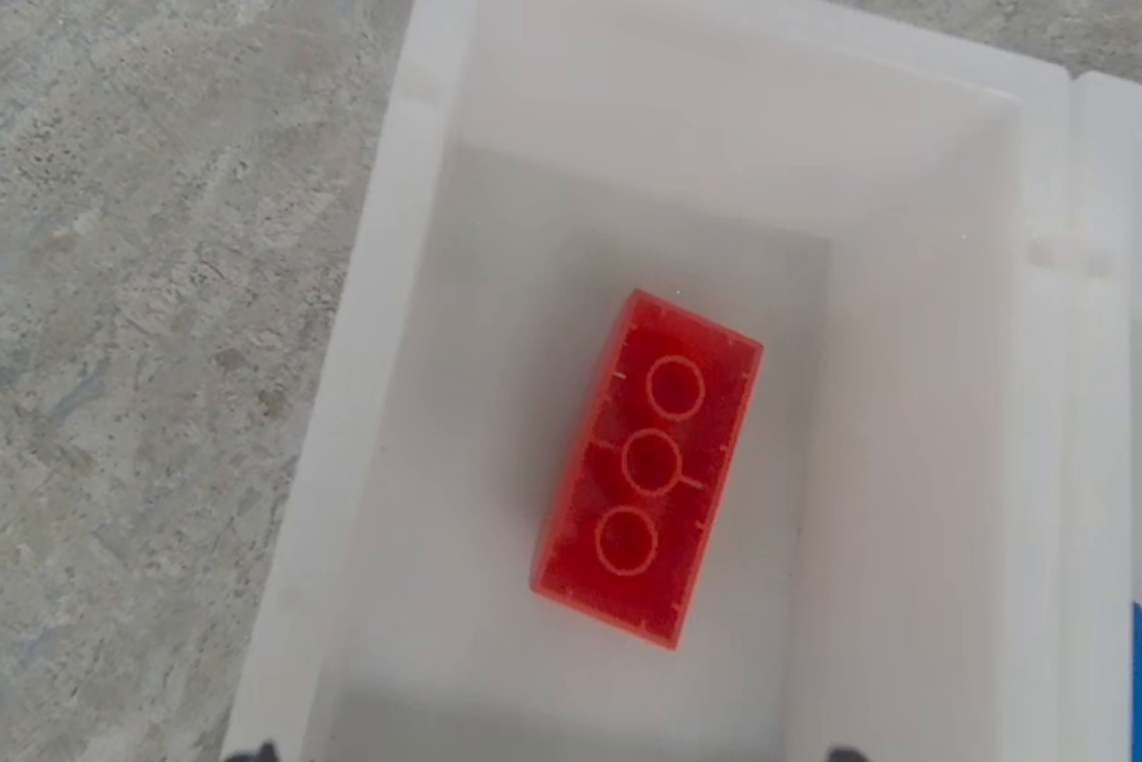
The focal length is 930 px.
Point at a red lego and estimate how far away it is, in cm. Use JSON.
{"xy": [625, 539], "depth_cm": 19.5}
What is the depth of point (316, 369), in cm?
21.6
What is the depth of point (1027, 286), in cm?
16.0
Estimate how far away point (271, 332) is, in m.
0.217
